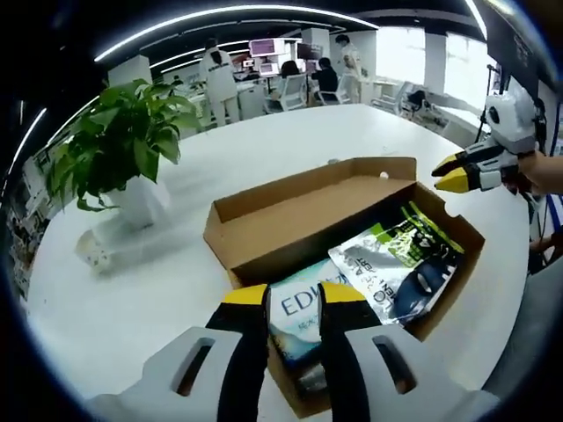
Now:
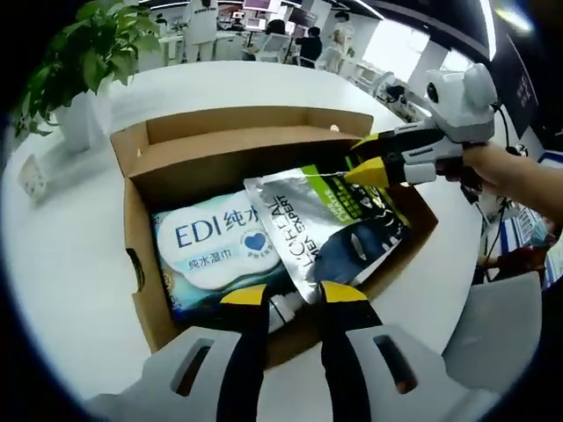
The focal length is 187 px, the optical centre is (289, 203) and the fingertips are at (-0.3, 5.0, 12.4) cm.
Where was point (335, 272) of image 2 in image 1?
[409, 308]
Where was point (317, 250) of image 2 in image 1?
[394, 294]
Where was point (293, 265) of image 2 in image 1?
[379, 310]
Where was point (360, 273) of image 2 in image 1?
[427, 304]
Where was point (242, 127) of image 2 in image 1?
[303, 194]
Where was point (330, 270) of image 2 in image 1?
[405, 307]
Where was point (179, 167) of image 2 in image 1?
[273, 253]
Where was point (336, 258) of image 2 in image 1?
[409, 296]
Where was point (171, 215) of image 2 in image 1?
[272, 290]
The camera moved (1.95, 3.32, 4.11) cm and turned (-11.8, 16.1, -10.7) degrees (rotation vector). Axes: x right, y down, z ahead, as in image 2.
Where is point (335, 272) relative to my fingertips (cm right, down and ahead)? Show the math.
In image 1: (409, 308)
Lens distortion: too large to triangulate
Estimated depth ≈ 13.1 cm
Right of the camera ≈ 3.5 cm
Down from the camera ≈ 5.3 cm
From the fingertips = (right, down, depth) - fingertips = (3.5, 5.3, 13.1) - (-0.3, 5.0, 12.4) = (3.8, 0.3, 0.7) cm
Is that point where the fingertips would close? maybe
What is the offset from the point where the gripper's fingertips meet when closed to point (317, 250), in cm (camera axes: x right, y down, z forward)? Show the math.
In image 1: (394, 294)
Lens distortion: too large to triangulate
Estimated depth ≈ 13.9 cm
Right of the camera ≈ 2.2 cm
Down from the camera ≈ 3.6 cm
From the fingertips = (right, down, depth) - fingertips = (2.2, 3.6, 13.9) - (-0.3, 5.0, 12.4) = (2.5, -1.4, 1.5) cm
Is that point where the fingertips would close? maybe
